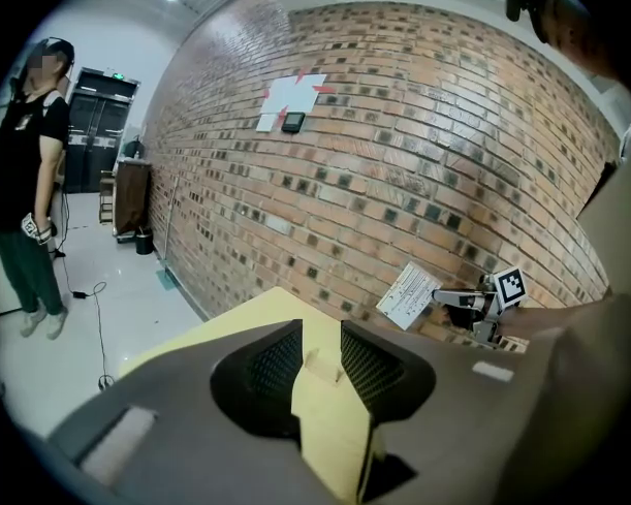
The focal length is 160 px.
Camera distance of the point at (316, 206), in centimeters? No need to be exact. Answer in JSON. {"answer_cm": 55}
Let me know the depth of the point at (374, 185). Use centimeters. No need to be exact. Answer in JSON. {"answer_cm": 46}
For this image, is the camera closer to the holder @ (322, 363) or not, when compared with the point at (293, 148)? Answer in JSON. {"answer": true}
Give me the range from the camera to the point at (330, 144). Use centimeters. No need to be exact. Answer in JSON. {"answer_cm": 49}
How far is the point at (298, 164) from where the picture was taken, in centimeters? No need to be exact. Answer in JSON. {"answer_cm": 55}
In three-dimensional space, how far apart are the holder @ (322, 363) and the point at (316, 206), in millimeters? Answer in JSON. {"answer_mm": 508}
